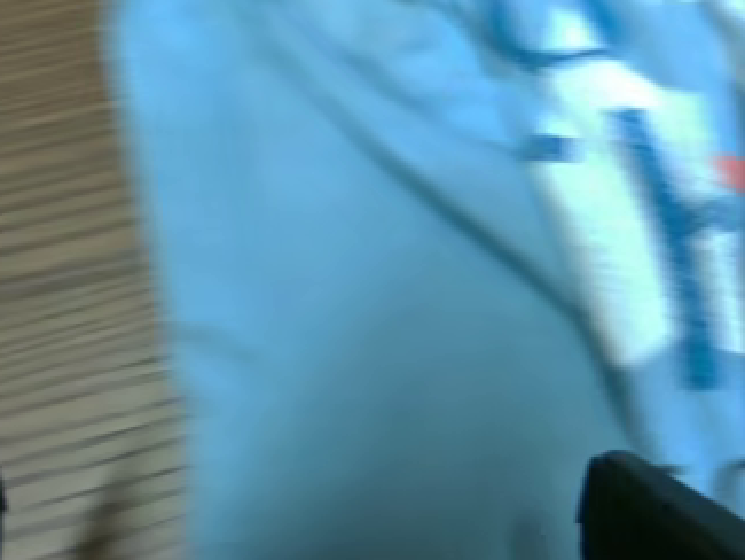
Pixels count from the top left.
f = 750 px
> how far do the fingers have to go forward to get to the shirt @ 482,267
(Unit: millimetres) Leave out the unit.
66
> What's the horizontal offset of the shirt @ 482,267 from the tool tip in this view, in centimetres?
4.0 right
